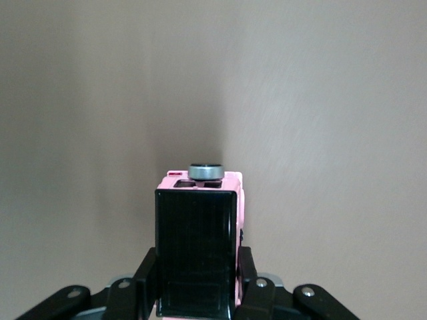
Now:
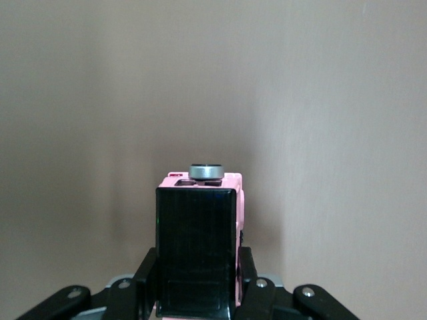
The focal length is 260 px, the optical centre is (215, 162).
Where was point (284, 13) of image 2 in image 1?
out of view
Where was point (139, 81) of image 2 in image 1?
out of view
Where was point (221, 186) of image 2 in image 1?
moved
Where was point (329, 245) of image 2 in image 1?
[343, 50]
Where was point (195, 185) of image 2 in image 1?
moved
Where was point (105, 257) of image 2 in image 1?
[142, 76]
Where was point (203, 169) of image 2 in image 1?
moved
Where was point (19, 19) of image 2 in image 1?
out of view
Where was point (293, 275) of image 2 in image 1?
[311, 79]
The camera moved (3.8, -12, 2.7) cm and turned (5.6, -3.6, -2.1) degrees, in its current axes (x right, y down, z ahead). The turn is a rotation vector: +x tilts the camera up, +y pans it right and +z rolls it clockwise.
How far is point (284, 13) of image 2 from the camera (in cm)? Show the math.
Match in image 1: out of view, so can't triangulate
Estimated depth ≈ 17.4 cm
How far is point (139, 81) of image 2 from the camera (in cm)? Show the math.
Match in image 1: out of view, so can't triangulate
Estimated depth ≈ 18.4 cm
